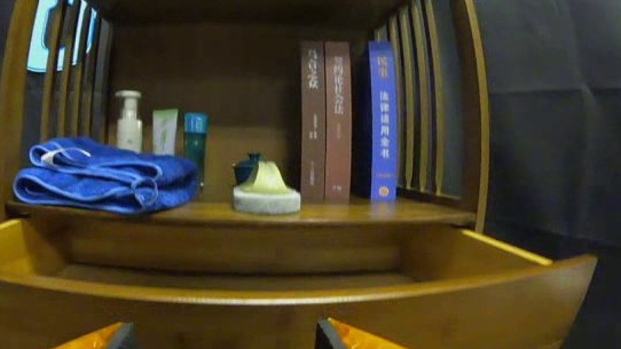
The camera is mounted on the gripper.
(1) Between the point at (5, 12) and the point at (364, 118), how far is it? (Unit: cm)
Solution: ~118.6 centimetres
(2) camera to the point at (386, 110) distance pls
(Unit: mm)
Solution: ~557 millimetres
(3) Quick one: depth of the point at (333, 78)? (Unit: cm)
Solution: ~56.2 centimetres
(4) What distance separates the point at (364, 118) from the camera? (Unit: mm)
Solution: ~591 millimetres
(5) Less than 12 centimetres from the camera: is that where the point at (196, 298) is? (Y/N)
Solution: N
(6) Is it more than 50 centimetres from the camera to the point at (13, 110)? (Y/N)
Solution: N
